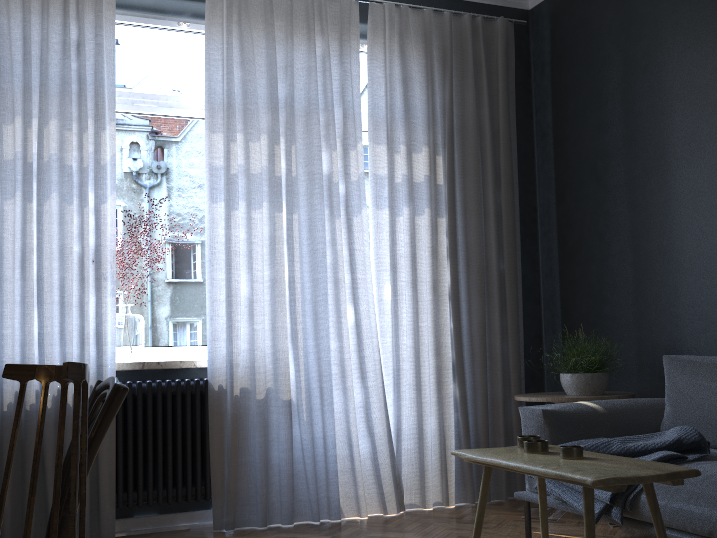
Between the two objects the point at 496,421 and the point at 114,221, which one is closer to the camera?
the point at 114,221

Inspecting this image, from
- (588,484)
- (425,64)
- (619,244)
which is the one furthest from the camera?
(425,64)

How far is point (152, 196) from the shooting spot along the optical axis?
15.6ft

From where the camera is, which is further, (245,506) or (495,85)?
(495,85)

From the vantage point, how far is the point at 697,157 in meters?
4.13

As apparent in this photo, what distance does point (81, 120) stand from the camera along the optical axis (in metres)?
4.24

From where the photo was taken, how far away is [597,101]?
4.86 m

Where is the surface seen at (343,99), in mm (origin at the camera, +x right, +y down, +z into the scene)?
(-79, -905, 4758)

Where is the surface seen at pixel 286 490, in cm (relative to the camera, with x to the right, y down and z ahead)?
(-36, 110, 442)

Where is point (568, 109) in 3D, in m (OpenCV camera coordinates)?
(1.22, -0.92, 5.11)

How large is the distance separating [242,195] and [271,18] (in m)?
0.94

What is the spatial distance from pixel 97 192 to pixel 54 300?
0.54 metres

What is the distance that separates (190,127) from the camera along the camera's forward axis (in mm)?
4879

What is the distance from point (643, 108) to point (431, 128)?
1.15 metres

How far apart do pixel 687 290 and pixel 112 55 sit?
3.00m

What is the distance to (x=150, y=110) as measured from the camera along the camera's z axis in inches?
188

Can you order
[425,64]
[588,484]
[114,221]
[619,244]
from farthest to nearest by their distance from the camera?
[425,64] > [619,244] > [114,221] > [588,484]

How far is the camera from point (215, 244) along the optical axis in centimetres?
446

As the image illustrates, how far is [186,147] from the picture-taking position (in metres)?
4.86

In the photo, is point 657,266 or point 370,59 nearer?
point 657,266

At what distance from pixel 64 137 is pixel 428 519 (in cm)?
256

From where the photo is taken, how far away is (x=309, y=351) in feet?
15.0

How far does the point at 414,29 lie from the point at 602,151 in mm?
1254
